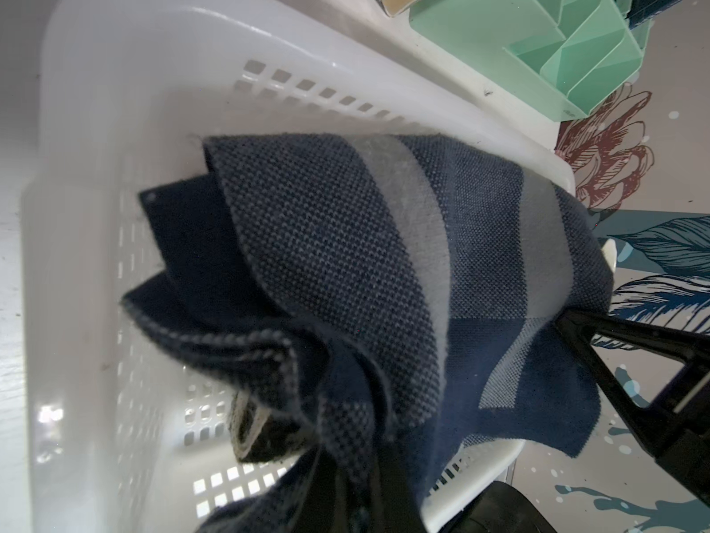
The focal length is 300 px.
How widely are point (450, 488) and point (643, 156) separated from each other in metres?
0.525

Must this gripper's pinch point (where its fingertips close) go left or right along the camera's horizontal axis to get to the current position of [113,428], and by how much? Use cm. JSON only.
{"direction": "left", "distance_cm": 7.8}

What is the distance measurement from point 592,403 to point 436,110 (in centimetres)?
19.7

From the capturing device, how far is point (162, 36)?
8.4cm

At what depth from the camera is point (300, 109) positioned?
0.430 feet

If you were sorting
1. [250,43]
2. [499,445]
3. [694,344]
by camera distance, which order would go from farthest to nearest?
[499,445] → [694,344] → [250,43]

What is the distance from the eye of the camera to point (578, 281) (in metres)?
0.192

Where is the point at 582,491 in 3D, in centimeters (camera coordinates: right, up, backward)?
(38.2, -35.2, -50.3)

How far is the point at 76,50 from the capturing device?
0.075m

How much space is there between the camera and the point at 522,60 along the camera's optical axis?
0.304 m

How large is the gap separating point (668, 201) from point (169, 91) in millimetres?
609

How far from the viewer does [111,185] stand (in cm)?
8.6

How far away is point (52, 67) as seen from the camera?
0.240ft

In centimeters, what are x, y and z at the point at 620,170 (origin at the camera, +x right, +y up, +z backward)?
(42.2, 14.3, -46.7)

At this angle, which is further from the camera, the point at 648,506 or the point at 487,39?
the point at 648,506

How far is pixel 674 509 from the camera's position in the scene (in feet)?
1.366

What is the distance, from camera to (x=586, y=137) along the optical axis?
502 mm

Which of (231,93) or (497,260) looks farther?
(497,260)

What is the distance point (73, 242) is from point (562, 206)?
0.788ft

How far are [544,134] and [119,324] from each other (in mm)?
534

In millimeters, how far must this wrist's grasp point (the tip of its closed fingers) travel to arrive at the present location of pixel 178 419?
165

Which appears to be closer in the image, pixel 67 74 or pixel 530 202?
pixel 67 74

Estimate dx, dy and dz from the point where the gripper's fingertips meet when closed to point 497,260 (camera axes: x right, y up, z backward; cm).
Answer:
(7.9, 5.2, -7.1)

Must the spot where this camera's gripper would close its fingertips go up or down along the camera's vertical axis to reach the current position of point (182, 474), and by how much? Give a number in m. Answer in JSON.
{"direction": "down", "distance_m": 0.079}

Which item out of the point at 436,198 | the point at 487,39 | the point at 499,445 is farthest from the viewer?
the point at 499,445

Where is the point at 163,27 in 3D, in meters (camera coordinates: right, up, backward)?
(-0.053, 0.062, -0.083)

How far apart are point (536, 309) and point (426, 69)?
0.732 ft
